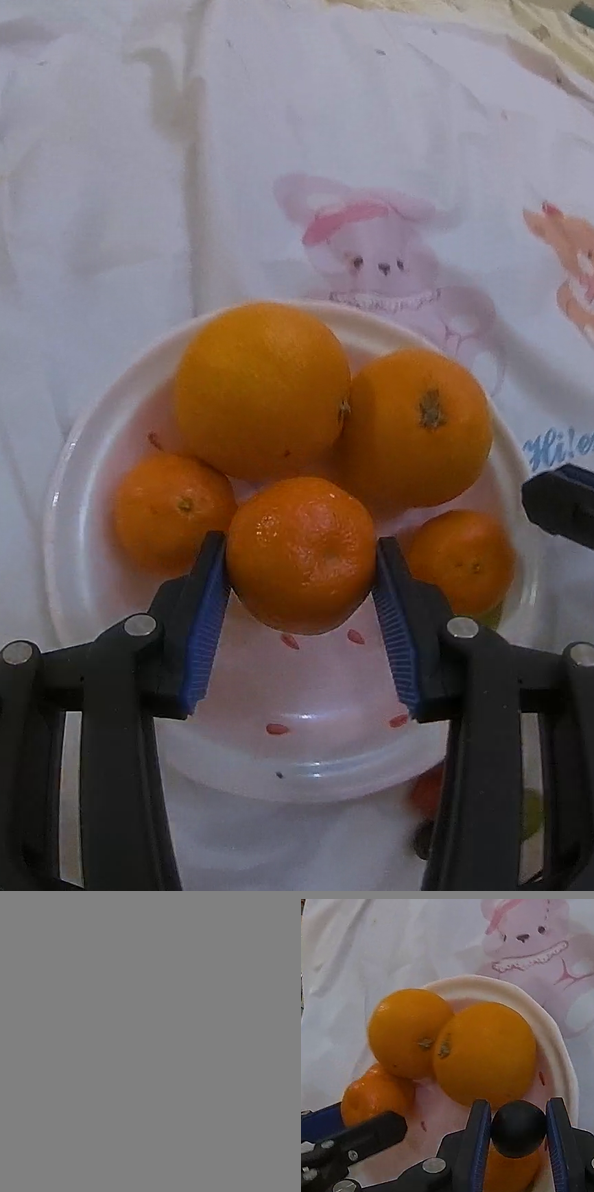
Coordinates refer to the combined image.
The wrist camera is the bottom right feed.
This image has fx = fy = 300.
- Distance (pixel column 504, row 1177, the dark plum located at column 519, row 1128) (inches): 1.7
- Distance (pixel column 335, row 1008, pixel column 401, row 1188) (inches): 11.6
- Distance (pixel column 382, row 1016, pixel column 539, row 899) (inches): 5.6
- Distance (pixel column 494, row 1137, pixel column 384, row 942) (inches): 10.3
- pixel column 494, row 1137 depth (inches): 4.8
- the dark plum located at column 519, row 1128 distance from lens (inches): 4.5
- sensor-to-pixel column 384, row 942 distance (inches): 12.4
